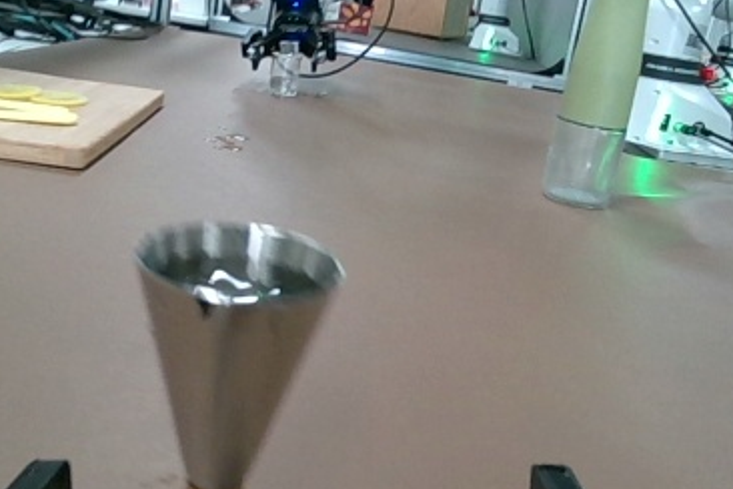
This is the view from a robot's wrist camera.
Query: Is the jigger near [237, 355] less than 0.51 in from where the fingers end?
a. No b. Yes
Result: a
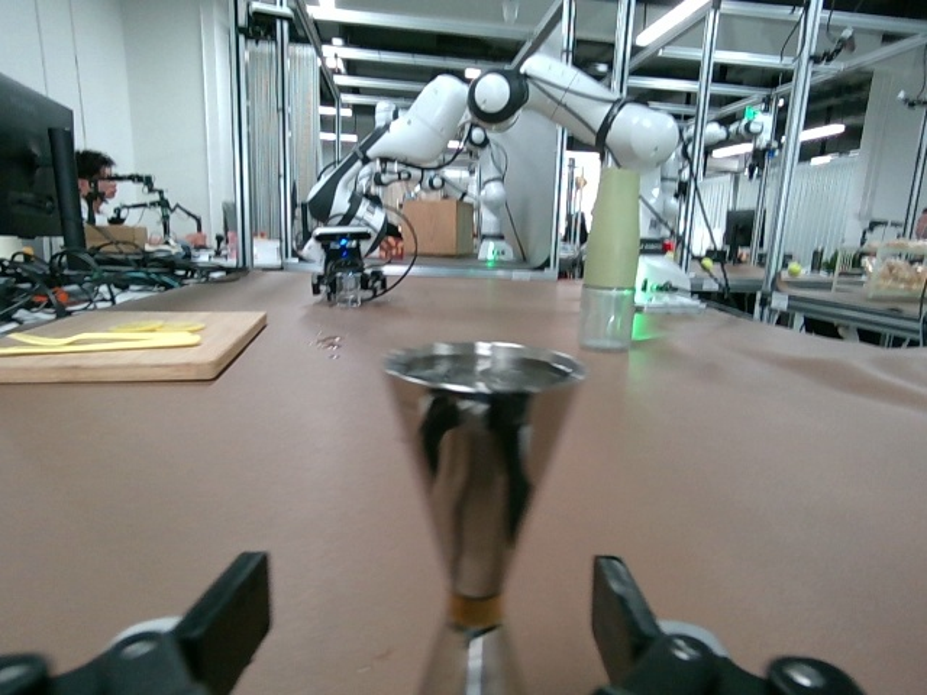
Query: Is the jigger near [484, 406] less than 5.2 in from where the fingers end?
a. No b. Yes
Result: b
